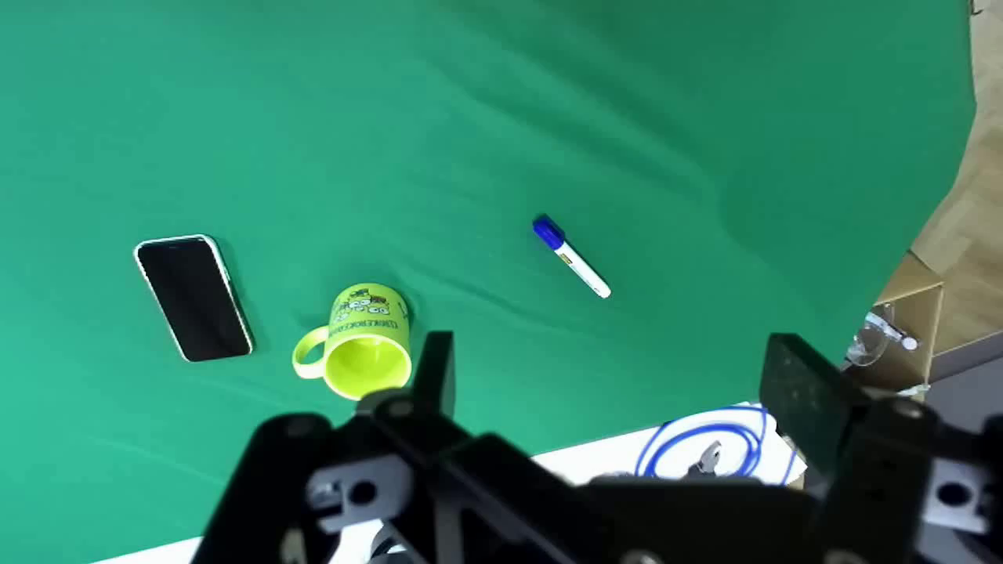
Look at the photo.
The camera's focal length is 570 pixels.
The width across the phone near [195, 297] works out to seventy-seven millimetres.
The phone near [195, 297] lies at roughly five hundred ninety-five millimetres from the camera.
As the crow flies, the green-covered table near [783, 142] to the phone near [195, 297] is six hundred forty-seven millimetres.
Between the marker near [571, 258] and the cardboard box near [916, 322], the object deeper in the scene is the cardboard box.
